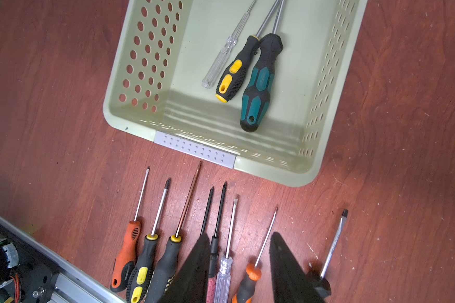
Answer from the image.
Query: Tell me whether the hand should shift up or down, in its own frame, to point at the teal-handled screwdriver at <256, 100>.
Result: Up
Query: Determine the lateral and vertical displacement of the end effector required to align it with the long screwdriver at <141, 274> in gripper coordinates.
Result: 134 mm to the left / 154 mm down
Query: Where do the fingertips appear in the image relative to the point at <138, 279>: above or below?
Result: Above
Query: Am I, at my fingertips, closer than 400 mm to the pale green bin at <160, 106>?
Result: Yes
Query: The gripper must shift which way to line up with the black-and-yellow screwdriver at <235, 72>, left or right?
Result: Left
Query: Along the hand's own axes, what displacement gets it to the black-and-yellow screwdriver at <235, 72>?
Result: 13 mm to the left / 67 mm up / 165 mm forward
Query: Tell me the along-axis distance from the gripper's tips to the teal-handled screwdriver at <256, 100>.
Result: 136 mm
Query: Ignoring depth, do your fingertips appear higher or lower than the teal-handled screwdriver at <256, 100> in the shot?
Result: Lower
